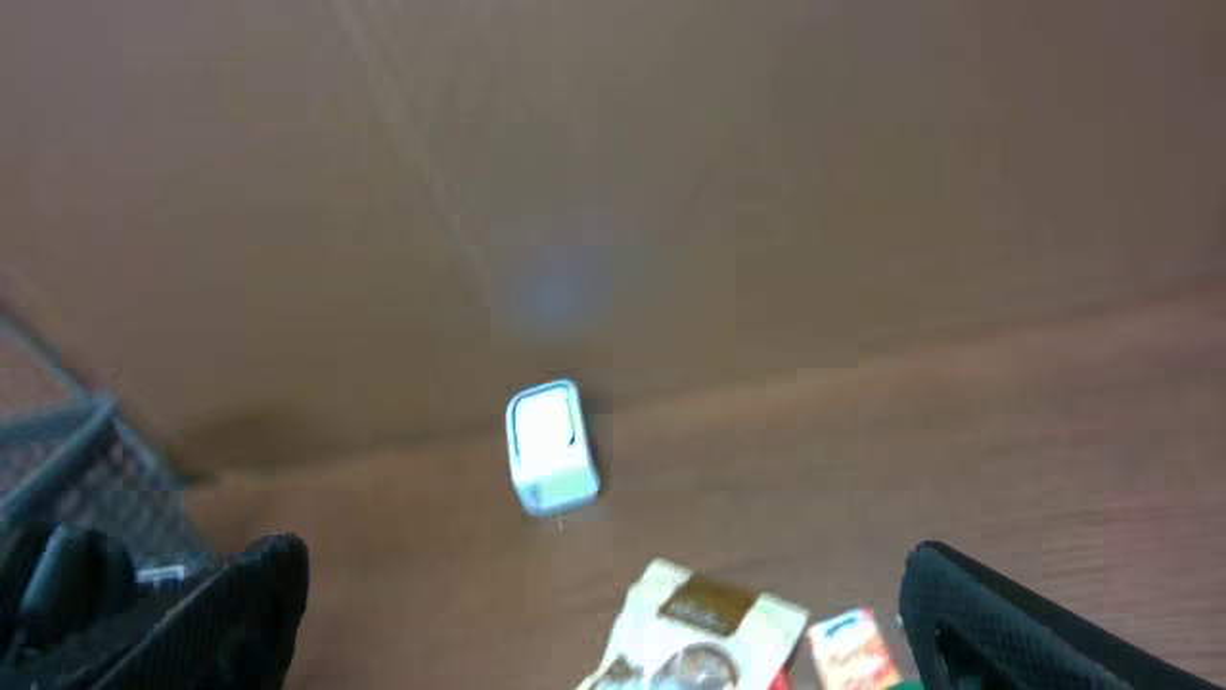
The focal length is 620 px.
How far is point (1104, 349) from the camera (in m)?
0.635
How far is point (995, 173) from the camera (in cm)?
60.6
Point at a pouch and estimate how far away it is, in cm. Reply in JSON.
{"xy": [700, 623], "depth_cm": 52.9}
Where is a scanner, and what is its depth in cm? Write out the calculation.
Position in the image: (550, 451)
Opposite edges: (534, 386), (563, 510)
Apparent size = √((563 − 534)² + (510 − 386)²) = 127 px
True size ≈ 15.2 cm
Depth = focal length × true size / apparent size = 620 × 15.2 / 127 = 74.2 cm
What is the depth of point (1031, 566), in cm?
49.2
